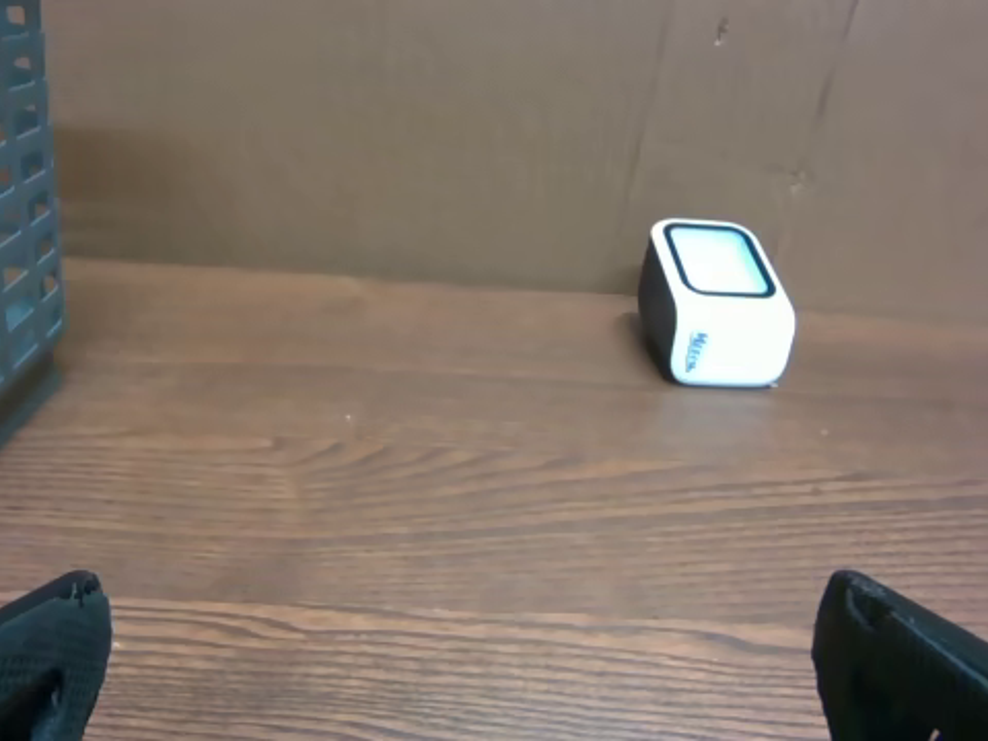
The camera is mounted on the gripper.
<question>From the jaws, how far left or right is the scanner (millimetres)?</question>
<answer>Close to 189mm right.</answer>
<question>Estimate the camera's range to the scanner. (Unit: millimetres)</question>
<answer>I'd say 469mm.</answer>
